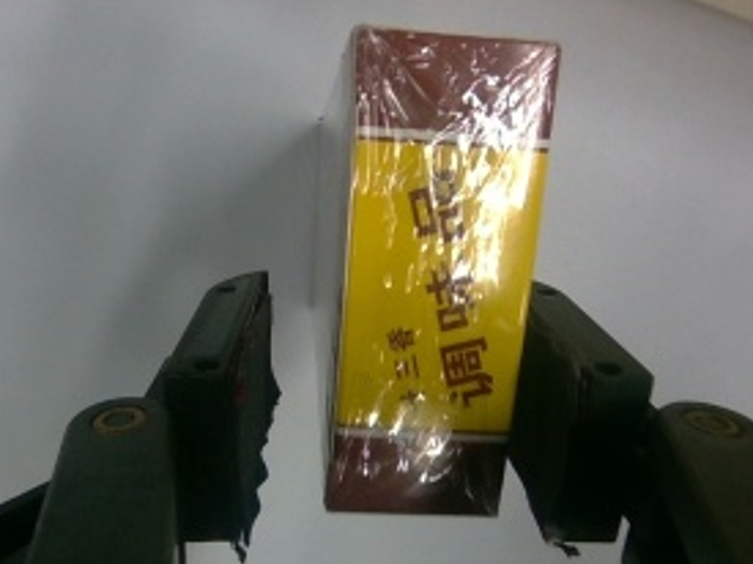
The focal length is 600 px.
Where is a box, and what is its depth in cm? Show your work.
Position in the image: (436, 121)
Opposite edges: (392, 511), (446, 38)
Span in the image = √((446 − 392)² + (511 − 38)²) = 476 px
True span ≈ 5.6 cm
Distance = focal length × true span ÷ span in the image = 600 × 5.6 ÷ 476 = 7.1 cm
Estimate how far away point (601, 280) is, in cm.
19.4
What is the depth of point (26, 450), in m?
0.20
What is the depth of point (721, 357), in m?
0.20
